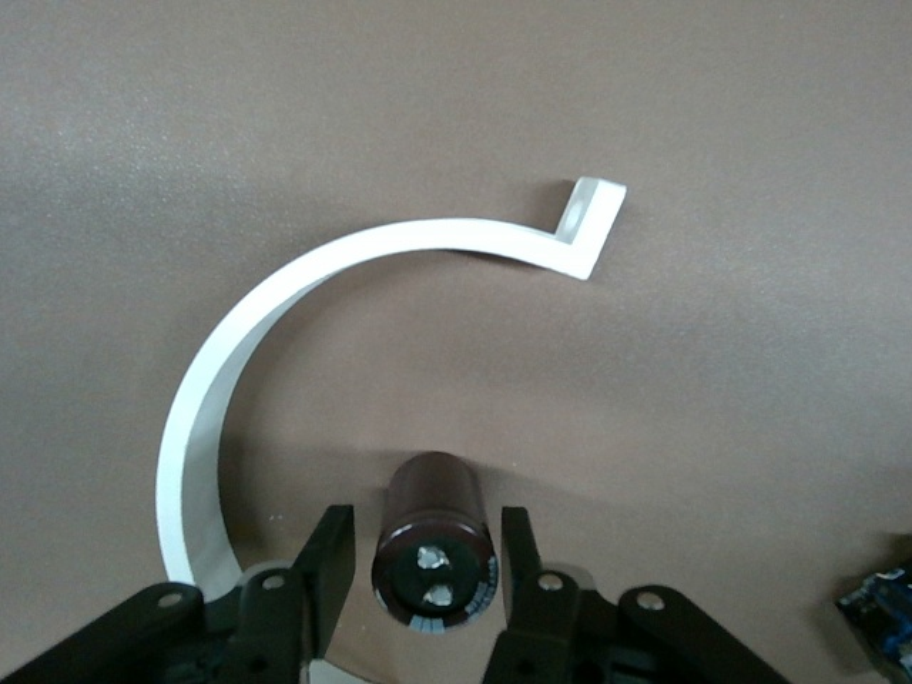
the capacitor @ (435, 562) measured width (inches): 1
